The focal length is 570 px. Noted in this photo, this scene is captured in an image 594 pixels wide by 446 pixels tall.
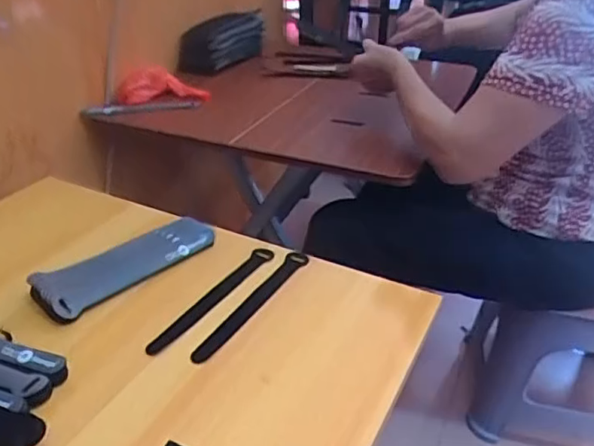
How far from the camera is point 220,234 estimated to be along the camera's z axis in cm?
68.7

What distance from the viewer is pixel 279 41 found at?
1279 millimetres

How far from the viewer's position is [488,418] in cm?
104.3

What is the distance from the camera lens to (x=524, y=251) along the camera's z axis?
80.7 cm

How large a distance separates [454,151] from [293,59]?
2.006 feet

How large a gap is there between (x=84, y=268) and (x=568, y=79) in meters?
0.592

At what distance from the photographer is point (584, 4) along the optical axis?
643mm

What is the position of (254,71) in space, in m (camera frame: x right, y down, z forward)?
(-0.086, -0.303, 1.129)

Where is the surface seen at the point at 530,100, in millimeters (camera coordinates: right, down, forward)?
(278, -146, 674)

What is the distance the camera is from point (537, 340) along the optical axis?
985 mm

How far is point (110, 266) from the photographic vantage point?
2.056 ft

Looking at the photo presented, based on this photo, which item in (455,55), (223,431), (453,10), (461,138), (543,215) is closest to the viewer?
(223,431)

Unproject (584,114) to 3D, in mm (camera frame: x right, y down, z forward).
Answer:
(351, -132, 691)

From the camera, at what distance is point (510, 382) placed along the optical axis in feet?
3.455

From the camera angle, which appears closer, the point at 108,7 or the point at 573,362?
the point at 108,7

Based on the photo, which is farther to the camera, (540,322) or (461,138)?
(540,322)

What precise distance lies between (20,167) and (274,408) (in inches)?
24.11

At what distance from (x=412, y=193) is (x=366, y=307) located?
0.340m

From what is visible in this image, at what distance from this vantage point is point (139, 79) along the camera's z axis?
1.003 meters

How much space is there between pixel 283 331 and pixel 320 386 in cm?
7.2

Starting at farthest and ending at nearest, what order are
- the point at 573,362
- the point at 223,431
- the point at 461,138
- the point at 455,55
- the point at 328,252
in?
the point at 455,55
the point at 573,362
the point at 328,252
the point at 461,138
the point at 223,431

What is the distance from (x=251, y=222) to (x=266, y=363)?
57.0 cm

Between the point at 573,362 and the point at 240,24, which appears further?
the point at 240,24
